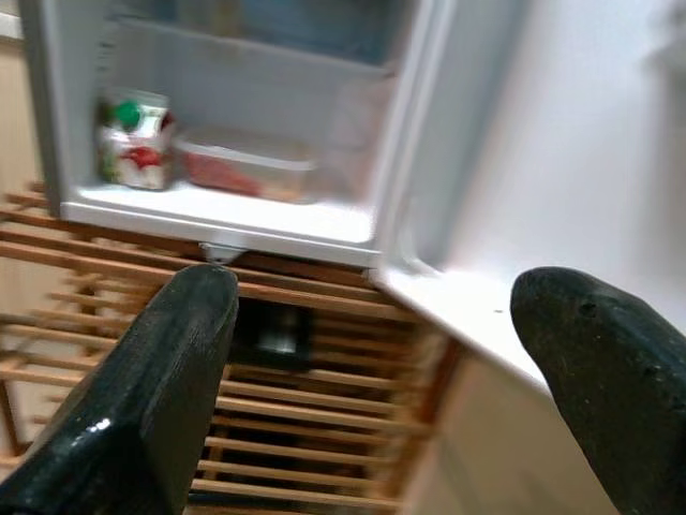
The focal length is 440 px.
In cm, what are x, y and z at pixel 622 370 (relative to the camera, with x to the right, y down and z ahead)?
(4.4, 1.8, 6.8)

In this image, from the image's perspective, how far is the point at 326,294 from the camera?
52.2cm

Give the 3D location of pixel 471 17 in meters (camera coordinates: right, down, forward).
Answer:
(0.098, -0.182, 0.332)

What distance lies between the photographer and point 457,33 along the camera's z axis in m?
0.337

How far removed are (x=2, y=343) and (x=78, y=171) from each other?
10.34 inches

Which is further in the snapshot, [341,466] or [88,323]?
[341,466]

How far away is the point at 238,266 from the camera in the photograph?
1.762 feet

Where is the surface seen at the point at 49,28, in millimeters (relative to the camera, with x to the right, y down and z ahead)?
(-287, -220, 421)

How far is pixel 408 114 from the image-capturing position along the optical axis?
0.357 m

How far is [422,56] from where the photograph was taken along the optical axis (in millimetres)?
338

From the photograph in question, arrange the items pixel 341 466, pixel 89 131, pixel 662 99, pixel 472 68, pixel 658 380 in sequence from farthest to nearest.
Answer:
pixel 341 466
pixel 89 131
pixel 472 68
pixel 662 99
pixel 658 380

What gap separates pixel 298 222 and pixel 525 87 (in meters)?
0.312

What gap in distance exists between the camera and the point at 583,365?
0.077 m

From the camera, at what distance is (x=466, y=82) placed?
0.352 meters

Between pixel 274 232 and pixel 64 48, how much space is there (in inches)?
11.34

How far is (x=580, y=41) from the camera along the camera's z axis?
0.281 meters

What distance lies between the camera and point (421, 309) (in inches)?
13.70

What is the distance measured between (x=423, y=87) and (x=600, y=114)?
133mm

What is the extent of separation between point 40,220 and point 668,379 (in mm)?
605

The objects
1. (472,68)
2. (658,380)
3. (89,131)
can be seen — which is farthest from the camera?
(89,131)

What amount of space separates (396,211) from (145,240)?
1.064 ft

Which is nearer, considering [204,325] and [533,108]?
[204,325]

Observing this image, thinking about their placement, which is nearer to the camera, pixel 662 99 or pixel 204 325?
pixel 204 325
